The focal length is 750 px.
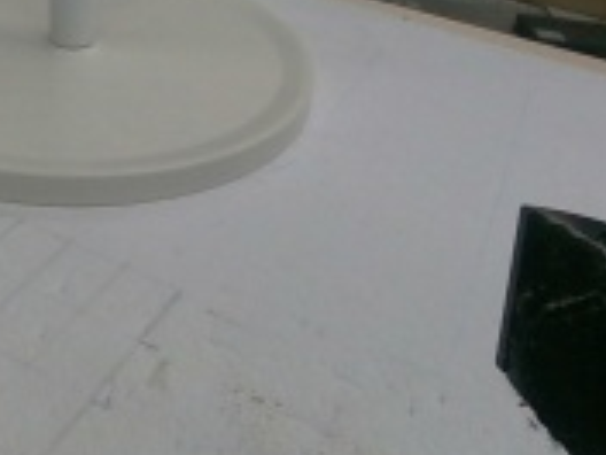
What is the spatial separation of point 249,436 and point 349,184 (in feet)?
0.40

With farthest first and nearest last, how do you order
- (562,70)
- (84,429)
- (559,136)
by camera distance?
(562,70) → (559,136) → (84,429)

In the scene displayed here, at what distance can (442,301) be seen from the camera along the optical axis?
24.0cm

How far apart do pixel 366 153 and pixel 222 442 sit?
15.3cm

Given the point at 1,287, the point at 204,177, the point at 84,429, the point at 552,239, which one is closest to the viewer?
the point at 552,239

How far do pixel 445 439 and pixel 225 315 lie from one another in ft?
0.21

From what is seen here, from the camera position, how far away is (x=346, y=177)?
286 mm

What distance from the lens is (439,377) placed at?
214 mm

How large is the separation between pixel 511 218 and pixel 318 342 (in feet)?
0.34

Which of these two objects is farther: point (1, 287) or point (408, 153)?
point (408, 153)

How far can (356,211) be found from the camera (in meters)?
0.27

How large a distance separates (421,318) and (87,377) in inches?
3.95

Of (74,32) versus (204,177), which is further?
(74,32)

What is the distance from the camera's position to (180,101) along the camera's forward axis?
0.28 meters

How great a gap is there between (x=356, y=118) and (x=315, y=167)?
0.05 meters

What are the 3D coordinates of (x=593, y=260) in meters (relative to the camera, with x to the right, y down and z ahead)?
(0.031, 0.004, 0.091)

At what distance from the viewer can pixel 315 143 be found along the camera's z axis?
30.2 cm

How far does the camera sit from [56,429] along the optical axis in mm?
171

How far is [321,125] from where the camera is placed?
12.38 inches

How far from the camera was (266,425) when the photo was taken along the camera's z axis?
0.19 metres

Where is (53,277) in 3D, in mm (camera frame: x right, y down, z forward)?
(-73, 15, 211)

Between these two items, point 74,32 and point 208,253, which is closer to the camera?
point 208,253

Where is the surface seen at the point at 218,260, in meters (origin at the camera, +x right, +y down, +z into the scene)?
(-0.027, 0.010, 0.233)
